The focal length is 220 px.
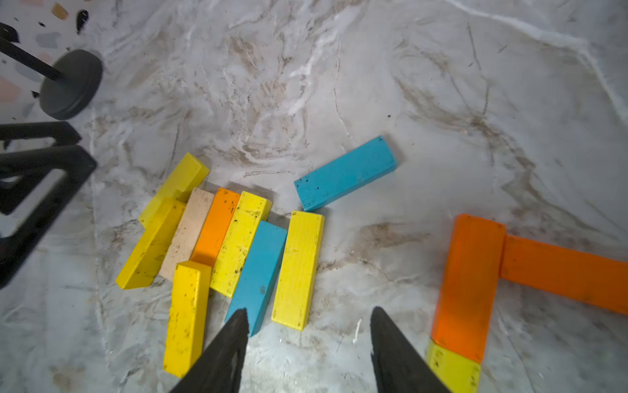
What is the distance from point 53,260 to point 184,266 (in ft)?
0.787

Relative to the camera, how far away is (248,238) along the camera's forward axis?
0.206 meters

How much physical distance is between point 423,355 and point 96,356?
326 millimetres

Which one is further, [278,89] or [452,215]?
[278,89]

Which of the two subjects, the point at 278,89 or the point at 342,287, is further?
the point at 278,89

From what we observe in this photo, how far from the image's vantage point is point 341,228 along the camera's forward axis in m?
0.201

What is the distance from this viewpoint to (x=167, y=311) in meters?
0.227

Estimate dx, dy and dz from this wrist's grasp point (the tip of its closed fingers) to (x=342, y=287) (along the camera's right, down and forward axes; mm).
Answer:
(28, 24, 94)

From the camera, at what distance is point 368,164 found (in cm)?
19.3

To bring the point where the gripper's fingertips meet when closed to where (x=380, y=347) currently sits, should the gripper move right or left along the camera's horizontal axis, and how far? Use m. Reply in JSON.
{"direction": "right", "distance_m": 0.026}

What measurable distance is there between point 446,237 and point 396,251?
0.041m

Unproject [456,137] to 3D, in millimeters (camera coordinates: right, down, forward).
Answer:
(129, -47, 193)

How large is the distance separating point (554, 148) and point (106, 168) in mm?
487

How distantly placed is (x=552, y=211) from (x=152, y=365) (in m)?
0.372

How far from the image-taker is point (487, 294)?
0.500ft

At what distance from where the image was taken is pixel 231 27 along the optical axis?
300 millimetres

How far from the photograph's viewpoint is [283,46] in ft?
0.878

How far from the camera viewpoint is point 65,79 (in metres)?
0.342

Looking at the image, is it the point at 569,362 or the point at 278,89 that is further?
the point at 278,89

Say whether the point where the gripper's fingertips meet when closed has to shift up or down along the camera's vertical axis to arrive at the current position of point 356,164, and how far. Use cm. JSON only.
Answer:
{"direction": "up", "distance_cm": 7.6}

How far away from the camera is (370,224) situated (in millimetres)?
195

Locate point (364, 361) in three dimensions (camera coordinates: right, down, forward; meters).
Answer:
(0.043, 0.122, 0.173)

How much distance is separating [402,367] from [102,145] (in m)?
0.422

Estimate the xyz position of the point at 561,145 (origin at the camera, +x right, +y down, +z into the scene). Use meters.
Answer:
(0.197, -0.036, 0.172)

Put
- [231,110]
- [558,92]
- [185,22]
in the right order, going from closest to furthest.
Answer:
[558,92]
[231,110]
[185,22]

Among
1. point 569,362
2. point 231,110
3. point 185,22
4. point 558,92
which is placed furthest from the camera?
point 185,22

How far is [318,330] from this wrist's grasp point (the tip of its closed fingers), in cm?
10.8
